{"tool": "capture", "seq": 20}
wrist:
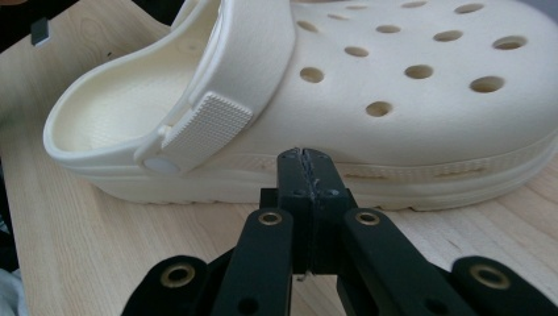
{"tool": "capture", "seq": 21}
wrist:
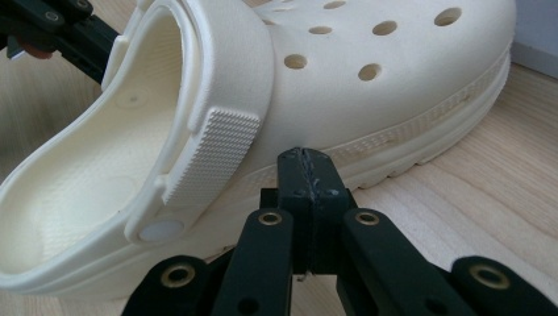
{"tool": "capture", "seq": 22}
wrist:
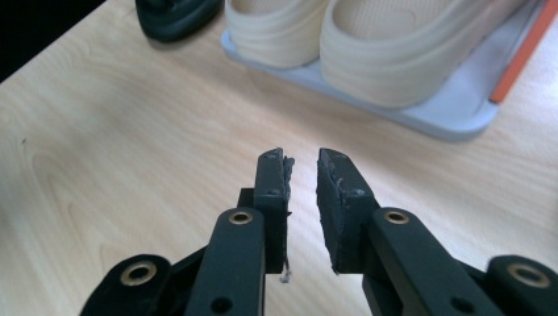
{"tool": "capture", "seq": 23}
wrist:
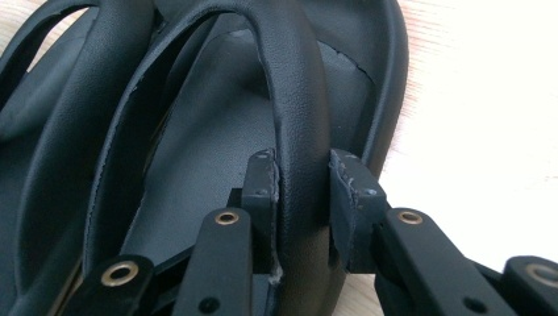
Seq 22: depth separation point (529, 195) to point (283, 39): 0.051 m.
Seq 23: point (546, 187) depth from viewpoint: 0.117 m.
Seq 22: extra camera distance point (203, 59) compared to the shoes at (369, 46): 0.130 m.
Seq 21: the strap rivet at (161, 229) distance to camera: 0.093 m.
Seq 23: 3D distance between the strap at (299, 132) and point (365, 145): 0.043 m.
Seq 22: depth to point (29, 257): 0.224 m.
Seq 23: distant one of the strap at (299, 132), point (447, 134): Point (447, 134).
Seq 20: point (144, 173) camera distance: 0.148 m.
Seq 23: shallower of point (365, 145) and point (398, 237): Point (398, 237).
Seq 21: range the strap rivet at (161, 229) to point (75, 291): 0.053 m.
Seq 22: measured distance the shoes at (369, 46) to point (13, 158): 0.351 m.
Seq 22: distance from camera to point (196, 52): 0.301 m.
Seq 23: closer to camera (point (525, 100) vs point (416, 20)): Point (525, 100).
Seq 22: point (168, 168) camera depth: 0.233 m.
